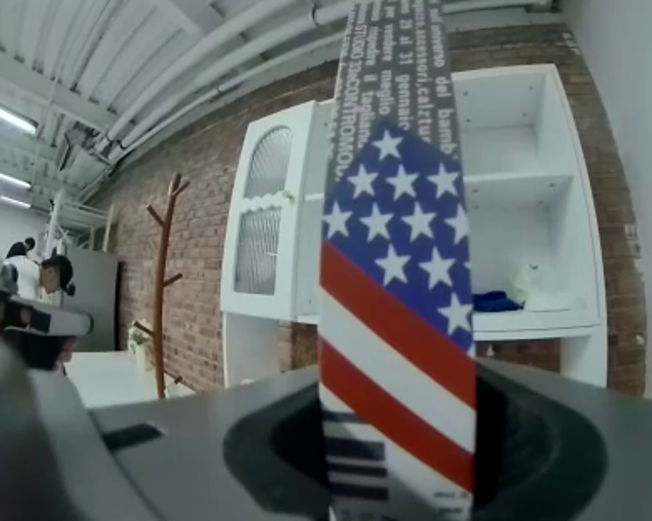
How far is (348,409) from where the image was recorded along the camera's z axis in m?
0.069

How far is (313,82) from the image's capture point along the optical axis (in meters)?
1.224

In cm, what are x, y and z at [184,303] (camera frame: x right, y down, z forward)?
(-85.3, 25.7, 153.7)

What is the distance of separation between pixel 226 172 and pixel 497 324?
5.042ft

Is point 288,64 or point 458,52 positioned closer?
point 458,52

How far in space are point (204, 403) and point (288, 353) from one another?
1.054 meters

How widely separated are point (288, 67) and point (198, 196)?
955 mm

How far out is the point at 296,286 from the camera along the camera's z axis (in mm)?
665

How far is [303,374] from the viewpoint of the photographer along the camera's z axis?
9.0cm

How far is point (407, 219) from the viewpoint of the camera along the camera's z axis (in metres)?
0.067

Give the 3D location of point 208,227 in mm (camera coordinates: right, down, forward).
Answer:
(-682, -174, 1480)

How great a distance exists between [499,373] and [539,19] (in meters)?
1.546

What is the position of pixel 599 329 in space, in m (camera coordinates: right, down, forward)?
(0.483, 0.150, 0.282)

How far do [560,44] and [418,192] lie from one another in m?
1.373

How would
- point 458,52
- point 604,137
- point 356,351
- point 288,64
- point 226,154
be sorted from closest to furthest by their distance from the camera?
point 356,351 → point 604,137 → point 458,52 → point 288,64 → point 226,154

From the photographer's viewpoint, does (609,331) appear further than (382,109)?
Yes

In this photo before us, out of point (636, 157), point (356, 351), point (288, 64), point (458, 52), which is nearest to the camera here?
point (356, 351)

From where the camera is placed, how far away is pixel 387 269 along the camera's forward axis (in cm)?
6.7

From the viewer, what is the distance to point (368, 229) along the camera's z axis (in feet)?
0.232

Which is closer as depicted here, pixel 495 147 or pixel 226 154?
pixel 495 147

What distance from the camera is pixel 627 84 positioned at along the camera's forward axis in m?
0.298

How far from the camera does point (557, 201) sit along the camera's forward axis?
1.397 feet

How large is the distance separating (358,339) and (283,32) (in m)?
1.476
